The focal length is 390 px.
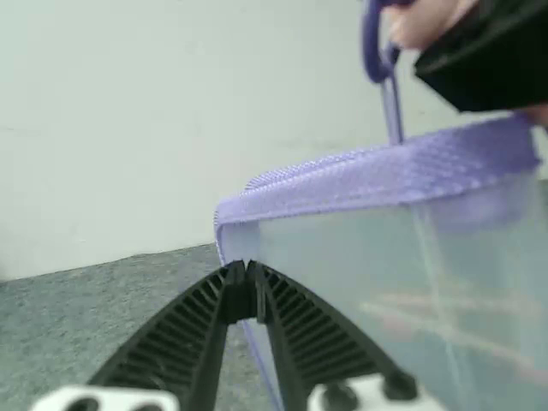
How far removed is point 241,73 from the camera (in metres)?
0.574

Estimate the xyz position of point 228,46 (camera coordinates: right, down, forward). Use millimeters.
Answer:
(-63, -232, 560)

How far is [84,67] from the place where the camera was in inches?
21.36

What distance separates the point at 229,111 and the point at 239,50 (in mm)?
89

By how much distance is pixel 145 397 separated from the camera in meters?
0.070

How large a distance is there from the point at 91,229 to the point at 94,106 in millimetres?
193

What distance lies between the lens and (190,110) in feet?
1.909

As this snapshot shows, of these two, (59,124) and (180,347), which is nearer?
(180,347)

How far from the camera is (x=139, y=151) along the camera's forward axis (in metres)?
0.592

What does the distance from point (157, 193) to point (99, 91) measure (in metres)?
0.169

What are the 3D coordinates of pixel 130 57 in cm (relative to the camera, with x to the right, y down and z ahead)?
(-19.9, -21.1, 54.7)

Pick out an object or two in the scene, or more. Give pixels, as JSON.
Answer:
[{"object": "pouch", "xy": [385, 256]}]

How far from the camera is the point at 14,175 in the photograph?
22.82 inches

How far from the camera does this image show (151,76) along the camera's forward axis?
1.832 ft

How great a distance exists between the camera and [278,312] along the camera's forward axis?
10.2 cm

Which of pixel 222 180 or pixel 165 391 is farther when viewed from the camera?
pixel 222 180

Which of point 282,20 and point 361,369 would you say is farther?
point 282,20

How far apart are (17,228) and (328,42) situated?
55.7cm
